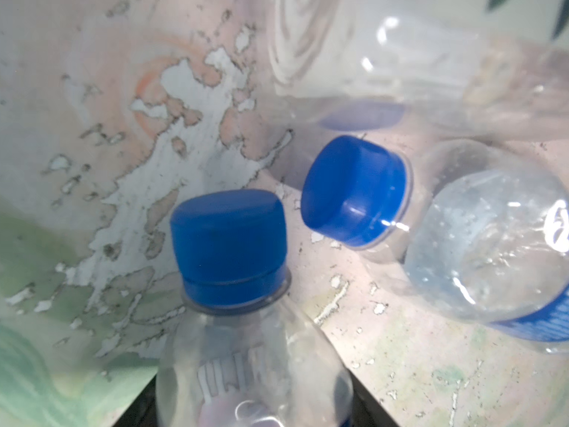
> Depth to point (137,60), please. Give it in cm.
7.5 cm
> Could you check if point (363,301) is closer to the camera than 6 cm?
no
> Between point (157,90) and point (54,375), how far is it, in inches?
4.1 in
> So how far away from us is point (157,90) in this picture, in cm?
7.9 cm
